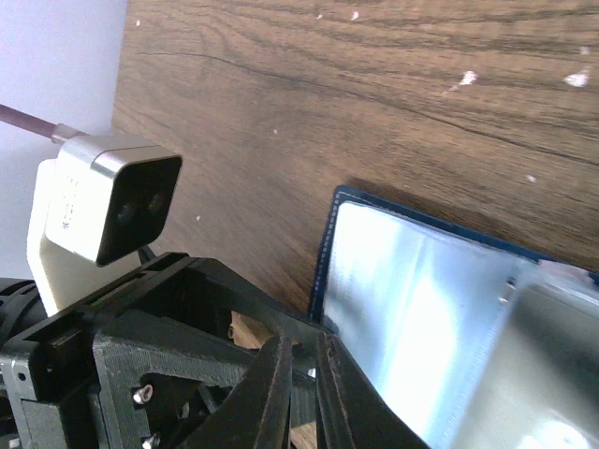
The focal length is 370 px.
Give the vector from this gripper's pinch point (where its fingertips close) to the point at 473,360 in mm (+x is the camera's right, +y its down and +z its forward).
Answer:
(55, 10, 22)

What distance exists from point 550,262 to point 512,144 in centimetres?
4.0

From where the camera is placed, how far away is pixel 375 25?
0.160m

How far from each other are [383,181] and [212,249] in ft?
0.495

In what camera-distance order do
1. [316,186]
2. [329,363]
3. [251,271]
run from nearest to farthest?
[329,363], [316,186], [251,271]

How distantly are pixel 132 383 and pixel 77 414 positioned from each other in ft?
0.075

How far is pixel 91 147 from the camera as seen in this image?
0.390 feet

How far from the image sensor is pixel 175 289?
17.1cm

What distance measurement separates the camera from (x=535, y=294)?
0.103 m

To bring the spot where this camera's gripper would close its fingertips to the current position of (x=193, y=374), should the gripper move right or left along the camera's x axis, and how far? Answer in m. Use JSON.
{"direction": "left", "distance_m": 0.038}

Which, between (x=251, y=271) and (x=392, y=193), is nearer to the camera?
(x=392, y=193)

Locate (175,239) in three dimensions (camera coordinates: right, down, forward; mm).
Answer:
(-105, 13, 314)

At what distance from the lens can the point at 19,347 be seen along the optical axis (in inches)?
4.65

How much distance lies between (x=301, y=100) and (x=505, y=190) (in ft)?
0.377

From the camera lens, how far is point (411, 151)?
146 millimetres

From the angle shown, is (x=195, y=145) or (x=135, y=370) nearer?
(x=135, y=370)

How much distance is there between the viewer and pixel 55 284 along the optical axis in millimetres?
138

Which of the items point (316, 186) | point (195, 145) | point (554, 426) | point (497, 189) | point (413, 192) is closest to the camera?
point (554, 426)

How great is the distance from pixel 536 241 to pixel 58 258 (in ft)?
0.550

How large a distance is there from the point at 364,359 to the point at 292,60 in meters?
0.158

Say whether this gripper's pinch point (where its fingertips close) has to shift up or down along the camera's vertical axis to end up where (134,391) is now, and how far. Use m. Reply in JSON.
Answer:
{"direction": "down", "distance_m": 0.025}

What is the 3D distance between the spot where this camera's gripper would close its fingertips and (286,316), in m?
0.071

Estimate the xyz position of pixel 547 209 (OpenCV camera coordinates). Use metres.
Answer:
(0.077, -0.005, 0.111)

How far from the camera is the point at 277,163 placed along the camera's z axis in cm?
21.0

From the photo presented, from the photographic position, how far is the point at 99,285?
15.6 centimetres

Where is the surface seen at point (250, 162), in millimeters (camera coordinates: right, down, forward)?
(-30, -39, 231)

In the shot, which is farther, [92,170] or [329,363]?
[92,170]
